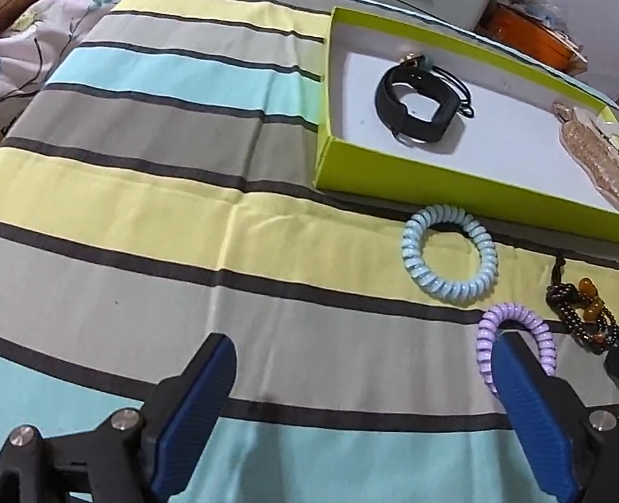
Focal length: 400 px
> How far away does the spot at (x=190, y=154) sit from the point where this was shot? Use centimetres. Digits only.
19.3
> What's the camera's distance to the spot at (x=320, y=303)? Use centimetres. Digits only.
16.7
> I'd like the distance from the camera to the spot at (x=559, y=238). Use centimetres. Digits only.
21.8
